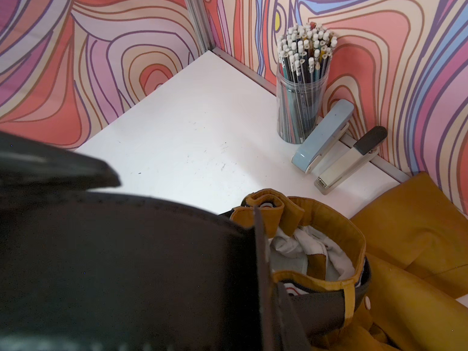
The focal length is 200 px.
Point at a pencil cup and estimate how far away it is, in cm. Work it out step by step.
Location: (299, 98)
Opposite edges: (278, 106), (320, 106)
Size in pixels = 320 − 278 = 42 px
True size ≈ 7.8 cm
Depth = focal length × true size ÷ size in pixels = 200 × 7.8 ÷ 42 = 37.1 cm
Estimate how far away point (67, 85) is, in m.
0.46
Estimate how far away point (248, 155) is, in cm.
44.2
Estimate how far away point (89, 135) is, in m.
0.55
